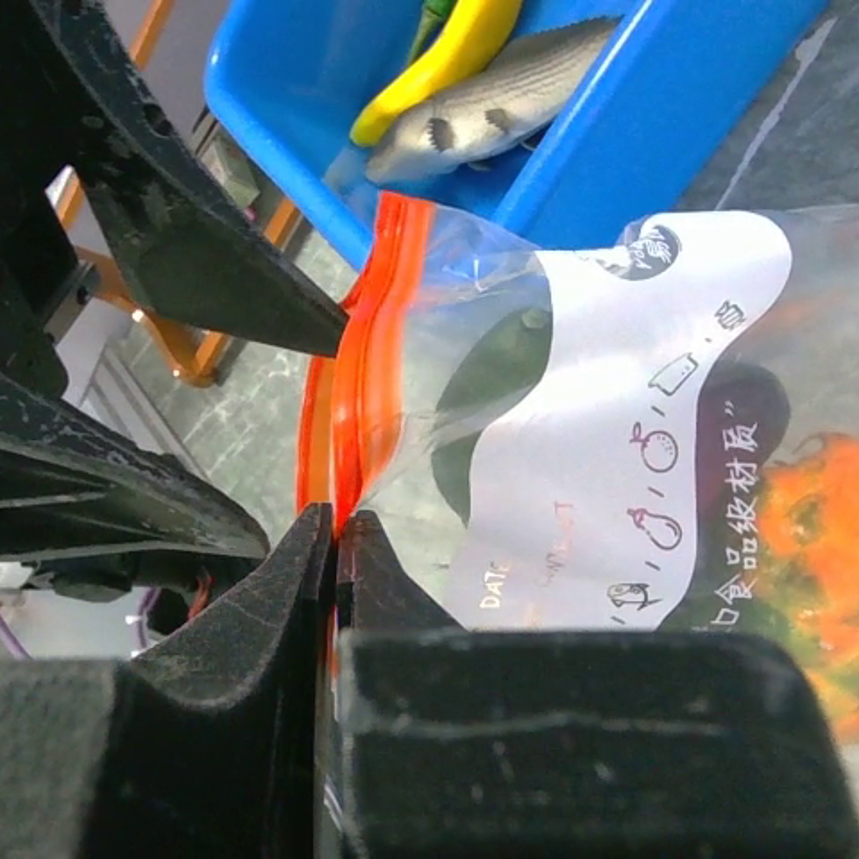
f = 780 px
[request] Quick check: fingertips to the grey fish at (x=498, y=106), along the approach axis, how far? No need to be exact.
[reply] 33cm along the approach axis.
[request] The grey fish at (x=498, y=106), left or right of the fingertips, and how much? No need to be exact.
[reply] It comes to 7cm to the right.
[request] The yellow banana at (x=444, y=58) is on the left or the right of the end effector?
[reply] Should be right.
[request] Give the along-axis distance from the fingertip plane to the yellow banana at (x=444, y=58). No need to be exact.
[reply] It's 39cm.
